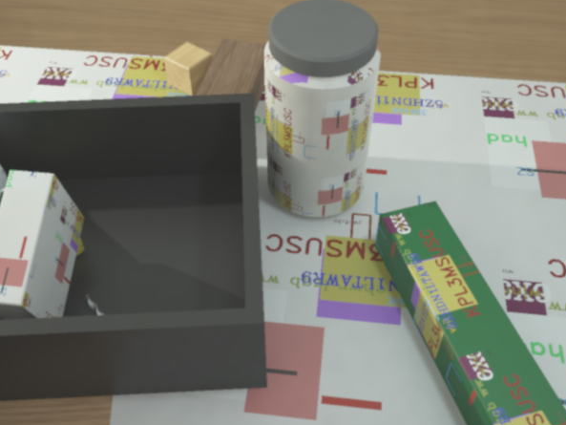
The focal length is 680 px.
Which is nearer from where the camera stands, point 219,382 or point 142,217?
point 219,382

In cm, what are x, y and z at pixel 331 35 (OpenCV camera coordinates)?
(3.1, -11.1, 43.0)

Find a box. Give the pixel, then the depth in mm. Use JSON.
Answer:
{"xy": [31, 249], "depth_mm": 394}

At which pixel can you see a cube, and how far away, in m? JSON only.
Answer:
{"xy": [187, 67], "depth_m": 0.601}

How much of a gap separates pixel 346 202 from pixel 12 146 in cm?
25.8

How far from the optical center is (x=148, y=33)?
194.7cm

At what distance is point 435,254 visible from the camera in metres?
0.45

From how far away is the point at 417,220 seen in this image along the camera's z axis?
0.47 m

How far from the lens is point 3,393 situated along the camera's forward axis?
0.42 meters

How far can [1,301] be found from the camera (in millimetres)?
382

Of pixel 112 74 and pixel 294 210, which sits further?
pixel 112 74

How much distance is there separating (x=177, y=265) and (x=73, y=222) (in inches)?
3.13

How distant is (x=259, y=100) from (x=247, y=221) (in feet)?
0.73

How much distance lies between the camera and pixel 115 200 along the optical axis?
1.748 feet

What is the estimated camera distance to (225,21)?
78.22 inches

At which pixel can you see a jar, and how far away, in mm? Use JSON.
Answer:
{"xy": [320, 104], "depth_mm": 436}

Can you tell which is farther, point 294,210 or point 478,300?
point 294,210

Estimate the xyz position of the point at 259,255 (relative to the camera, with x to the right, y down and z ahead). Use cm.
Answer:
(-1.4, 2.6, 40.5)

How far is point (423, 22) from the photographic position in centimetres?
197.9

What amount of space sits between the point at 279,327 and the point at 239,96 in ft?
0.56
